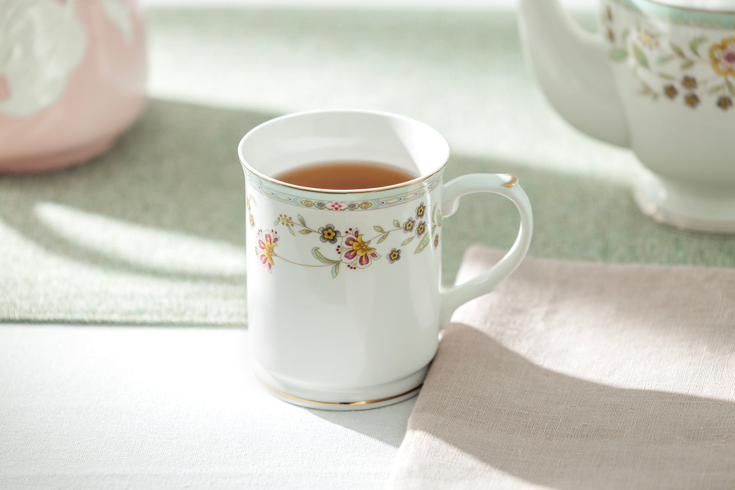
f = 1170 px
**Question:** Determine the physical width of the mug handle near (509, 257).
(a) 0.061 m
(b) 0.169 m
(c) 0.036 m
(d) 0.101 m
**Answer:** c

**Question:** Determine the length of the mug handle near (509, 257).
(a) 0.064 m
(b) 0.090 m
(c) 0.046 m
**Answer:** a

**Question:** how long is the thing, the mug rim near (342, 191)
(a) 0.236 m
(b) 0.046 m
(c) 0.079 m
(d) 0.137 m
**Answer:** c

